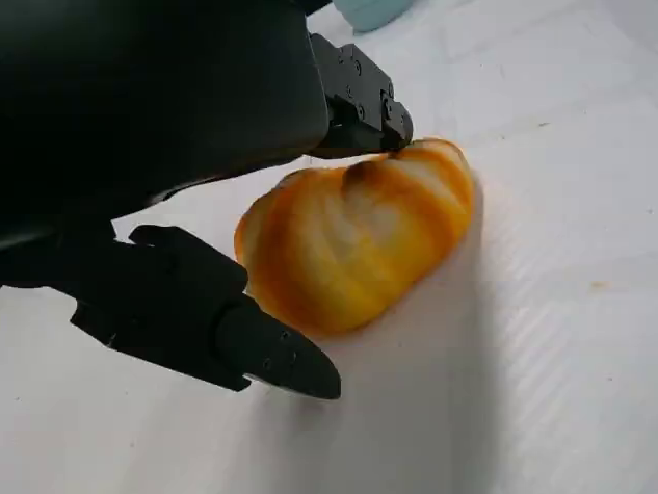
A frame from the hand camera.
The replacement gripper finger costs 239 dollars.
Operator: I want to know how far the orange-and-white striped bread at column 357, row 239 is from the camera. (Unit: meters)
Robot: 0.150 m
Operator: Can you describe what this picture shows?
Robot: A black gripper has its two fingers on either side of a shiny orange-and-cream striped item on a white surface, with part of a pale blue-green object at the top edge.
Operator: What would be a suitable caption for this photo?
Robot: A black robotic gripper reaches around a golden-brown bread roll on a white surface.
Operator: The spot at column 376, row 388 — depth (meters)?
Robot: 0.147 m
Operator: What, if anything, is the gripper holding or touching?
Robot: One of its fingers appears to be touching a golden-brown bread roll that sits between its jaws.
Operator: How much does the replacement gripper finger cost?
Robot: 239 dollars
